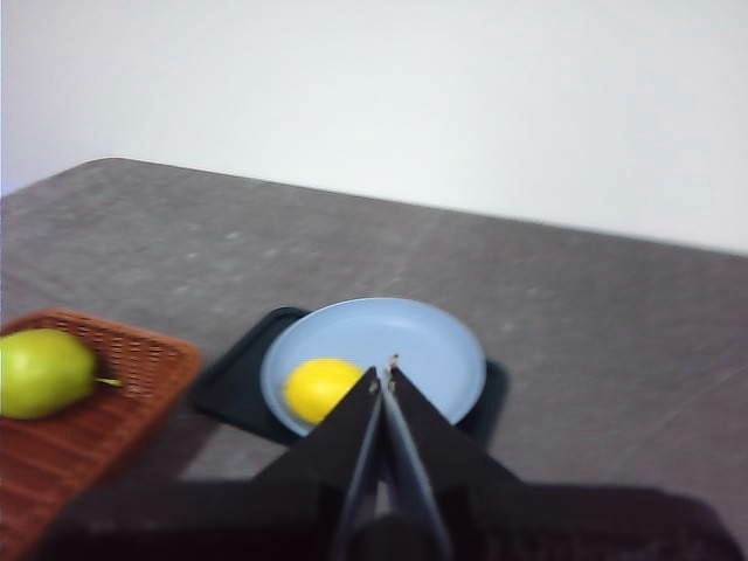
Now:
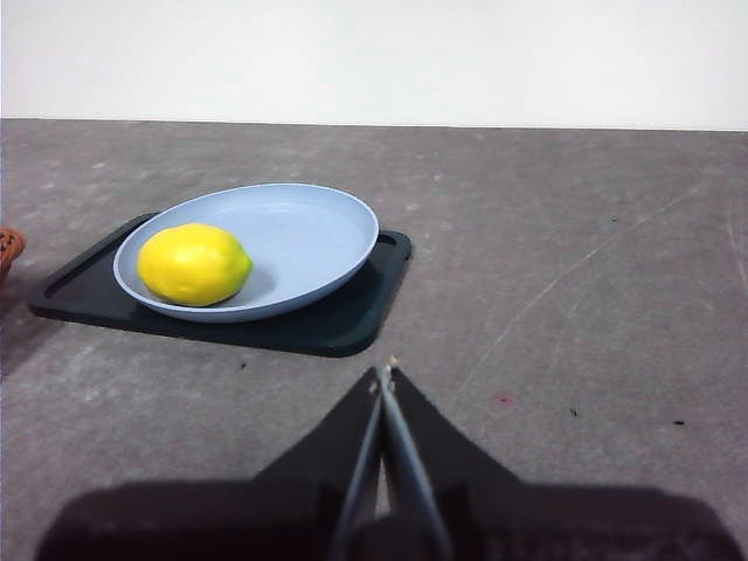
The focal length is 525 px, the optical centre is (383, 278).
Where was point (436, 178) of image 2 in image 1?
[531, 292]
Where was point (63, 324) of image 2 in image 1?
[220, 424]
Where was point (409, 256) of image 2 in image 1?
[504, 391]
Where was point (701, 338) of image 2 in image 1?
out of view
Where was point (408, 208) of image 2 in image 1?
[504, 329]
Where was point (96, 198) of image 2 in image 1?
[233, 277]
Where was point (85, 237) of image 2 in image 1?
[229, 325]
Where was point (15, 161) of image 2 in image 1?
[160, 220]
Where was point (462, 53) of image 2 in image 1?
[566, 162]
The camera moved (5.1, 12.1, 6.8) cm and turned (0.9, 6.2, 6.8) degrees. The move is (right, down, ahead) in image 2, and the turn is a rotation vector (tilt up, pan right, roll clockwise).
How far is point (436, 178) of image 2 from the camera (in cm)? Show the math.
Match in image 1: (531, 292)
Lens distortion: small
With the camera's turn undone = (531, 292) rotated by (-0.9, -6.2, -6.8) degrees = (472, 286)
Shift in y = 286 - 178 = 108 px
Pixels from centre = 286 - 278 = 8 px
Depth = (focal length * move down - pixels from centre * move ahead) / shift = (525 * 12.1 - 8 * 6.8) / 108 = (6352.5 - 54.4) / 108 = 6298.1 / 108 = 58.3 cm
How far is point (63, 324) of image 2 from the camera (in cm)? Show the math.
Match in image 1: (220, 424)
Lens distortion: small
With the camera's turn undone = (220, 424) rotated by (-0.9, -6.2, -6.8) degrees = (175, 461)
Shift in y = 461 - 324 = 137 px
Pixels from centre = 461 - 278 = 183 px
Depth = (focal length * move down - pixels from centre * move ahead) / shift = (525 * 12.1 - 183 * 6.8) / 137 = (6352.5 - 1244.4) / 137 = 5108.1 / 137 = 37.3 cm
